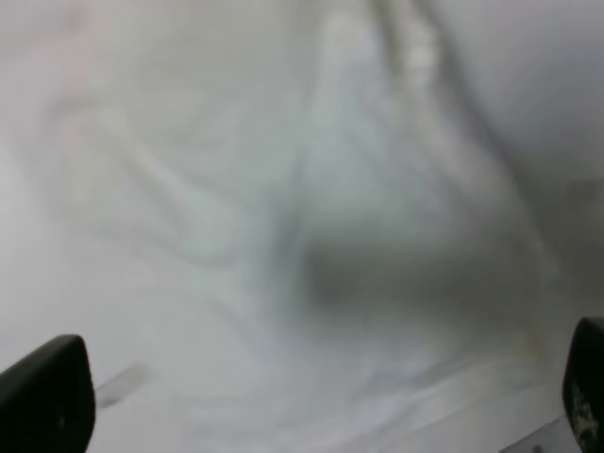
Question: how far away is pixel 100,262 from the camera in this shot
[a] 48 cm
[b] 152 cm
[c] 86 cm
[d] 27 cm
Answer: [d]

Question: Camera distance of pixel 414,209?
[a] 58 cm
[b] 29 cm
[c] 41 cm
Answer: [b]

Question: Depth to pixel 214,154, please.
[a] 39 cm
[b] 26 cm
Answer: [b]

